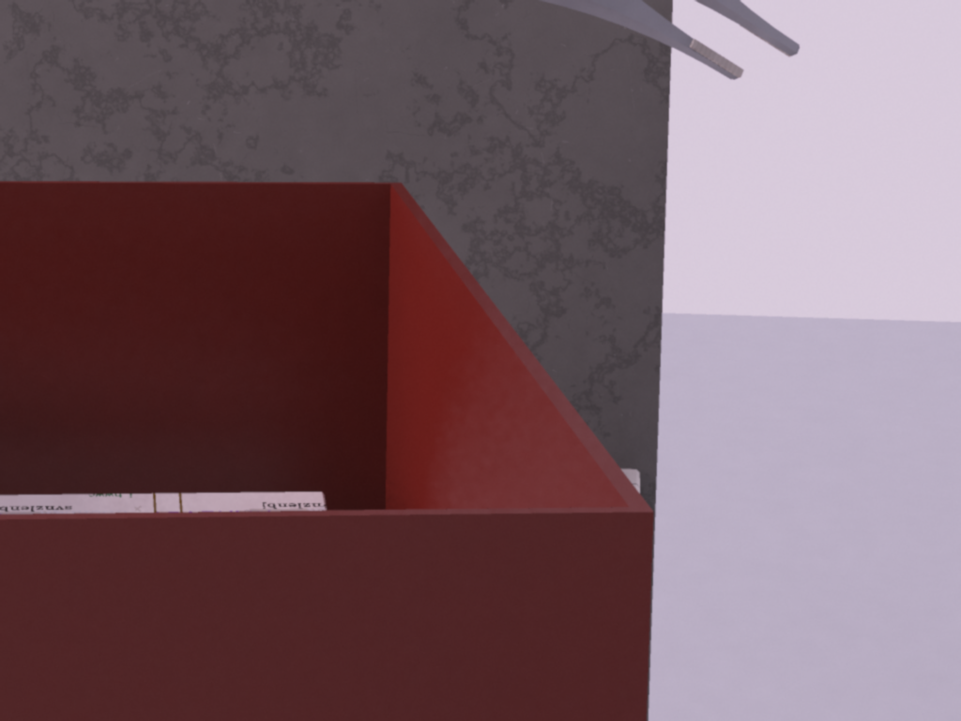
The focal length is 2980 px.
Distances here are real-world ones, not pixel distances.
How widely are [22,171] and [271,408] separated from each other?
1.480 feet

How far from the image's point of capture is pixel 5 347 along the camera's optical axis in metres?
1.322

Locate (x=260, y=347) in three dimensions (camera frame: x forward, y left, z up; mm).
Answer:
(1337, 99, 6)

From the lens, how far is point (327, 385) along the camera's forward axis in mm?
1345

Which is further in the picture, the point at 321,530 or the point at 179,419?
the point at 179,419

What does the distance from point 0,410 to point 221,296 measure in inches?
4.35

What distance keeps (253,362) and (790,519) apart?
2813 millimetres

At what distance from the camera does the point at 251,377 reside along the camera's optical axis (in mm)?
1339

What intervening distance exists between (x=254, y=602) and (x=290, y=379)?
1.971 ft

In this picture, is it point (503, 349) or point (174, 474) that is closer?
point (503, 349)

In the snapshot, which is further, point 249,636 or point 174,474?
point 174,474

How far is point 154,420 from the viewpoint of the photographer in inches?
52.65

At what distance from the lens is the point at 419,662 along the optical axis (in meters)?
0.753

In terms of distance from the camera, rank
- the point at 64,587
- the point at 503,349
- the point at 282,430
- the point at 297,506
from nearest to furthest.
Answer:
the point at 64,587, the point at 503,349, the point at 297,506, the point at 282,430

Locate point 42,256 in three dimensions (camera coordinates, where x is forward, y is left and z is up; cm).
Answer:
(131.6, 19.3, 4.6)

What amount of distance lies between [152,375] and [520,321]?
44.2 cm

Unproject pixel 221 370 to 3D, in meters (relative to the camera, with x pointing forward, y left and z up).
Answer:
(1.337, 0.116, -0.004)

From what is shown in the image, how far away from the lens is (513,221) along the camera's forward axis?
1.729 meters

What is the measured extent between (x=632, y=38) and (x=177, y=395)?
475 mm

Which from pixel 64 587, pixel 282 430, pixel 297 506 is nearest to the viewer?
pixel 64 587

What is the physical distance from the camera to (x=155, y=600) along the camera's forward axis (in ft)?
2.430

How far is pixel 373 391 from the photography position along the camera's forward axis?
1348mm

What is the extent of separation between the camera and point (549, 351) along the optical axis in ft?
5.719
